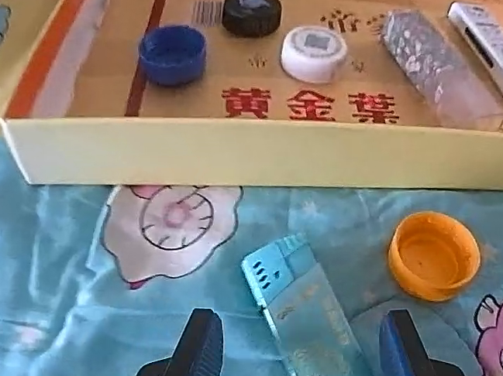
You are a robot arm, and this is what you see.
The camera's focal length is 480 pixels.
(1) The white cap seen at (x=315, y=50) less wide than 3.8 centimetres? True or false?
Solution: true
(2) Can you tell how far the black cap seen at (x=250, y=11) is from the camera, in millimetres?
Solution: 219
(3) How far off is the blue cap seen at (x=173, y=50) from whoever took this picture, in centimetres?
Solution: 19.8
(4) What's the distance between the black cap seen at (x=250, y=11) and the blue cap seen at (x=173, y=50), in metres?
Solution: 0.046
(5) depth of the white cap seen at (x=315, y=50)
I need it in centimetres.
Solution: 20.5
